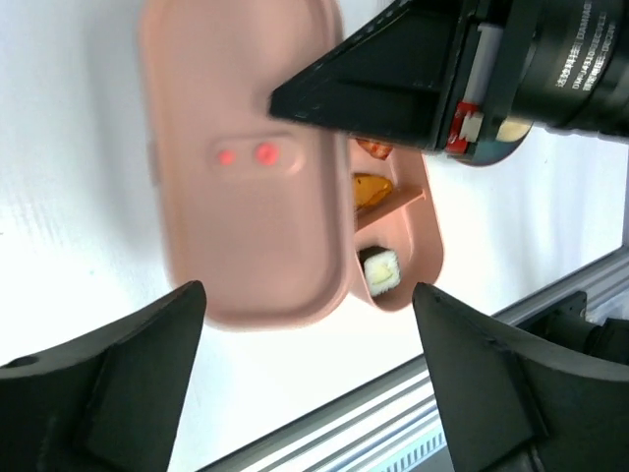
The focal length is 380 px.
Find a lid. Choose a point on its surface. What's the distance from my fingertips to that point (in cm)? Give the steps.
Where the fingertips would meet: pixel (311, 289), depth ≈ 14.9 cm
Lid: pixel (254, 186), depth ≈ 19.9 cm
Ahead = object depth - fingertip depth = 19.9 - 14.9 = 5.0 cm
Right of the fingertips ≈ -3.0 cm
Down from the fingertips ≈ -4.7 cm
Total distance = sqrt(ahead^2 + right^2 + down^2) = sqrt(5.0^2 + (-3.0)^2 + (-4.7)^2) = 7.5 cm
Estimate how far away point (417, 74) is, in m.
0.166
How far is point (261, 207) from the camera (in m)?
0.200
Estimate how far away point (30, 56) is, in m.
0.232
